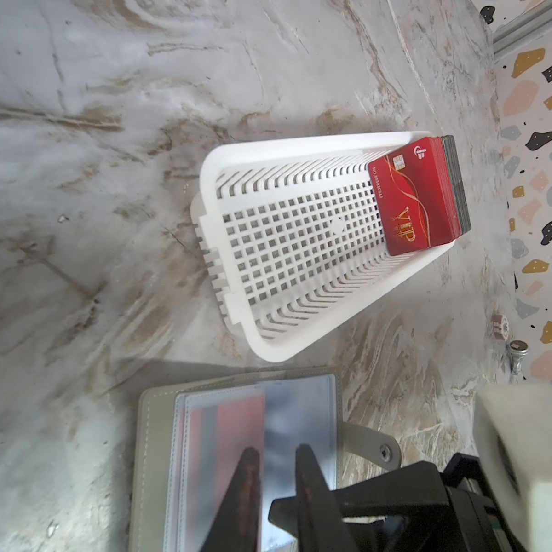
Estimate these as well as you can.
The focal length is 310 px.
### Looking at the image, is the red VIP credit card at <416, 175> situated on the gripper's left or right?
My answer: right.

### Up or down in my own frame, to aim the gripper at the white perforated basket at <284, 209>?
It's up.

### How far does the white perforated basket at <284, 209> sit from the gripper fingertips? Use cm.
My estimate: 16.1 cm.

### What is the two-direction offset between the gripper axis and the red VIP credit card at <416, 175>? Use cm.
You'd move 12.2 cm to the right and 4.7 cm up.

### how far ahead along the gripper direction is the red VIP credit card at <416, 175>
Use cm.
It's 22.2 cm.

